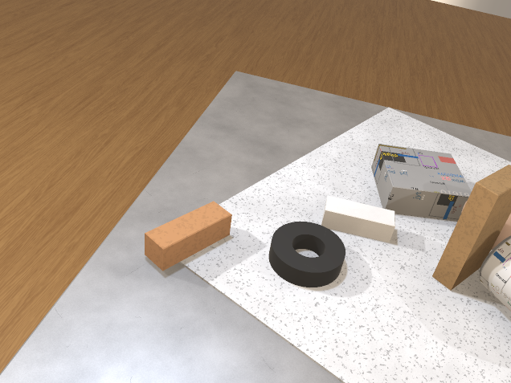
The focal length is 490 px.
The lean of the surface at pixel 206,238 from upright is 0 degrees.
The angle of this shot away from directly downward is 54 degrees.
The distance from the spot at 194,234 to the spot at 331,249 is 128 millimetres.
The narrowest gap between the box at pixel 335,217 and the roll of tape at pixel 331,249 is 20 millimetres.
